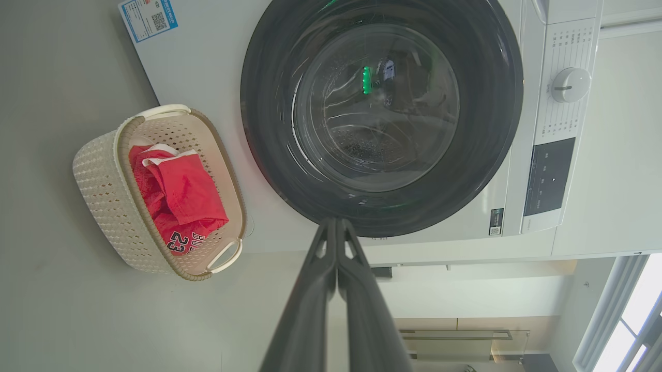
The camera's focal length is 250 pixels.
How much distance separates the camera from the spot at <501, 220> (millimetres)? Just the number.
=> 510
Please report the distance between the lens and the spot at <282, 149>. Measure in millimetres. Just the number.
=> 467
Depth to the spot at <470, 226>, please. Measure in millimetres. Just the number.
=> 524
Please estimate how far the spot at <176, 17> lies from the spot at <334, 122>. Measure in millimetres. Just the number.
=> 320
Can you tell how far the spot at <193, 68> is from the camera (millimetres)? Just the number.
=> 442
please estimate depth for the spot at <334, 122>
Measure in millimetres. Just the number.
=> 492
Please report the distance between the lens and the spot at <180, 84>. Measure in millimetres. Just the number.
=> 454
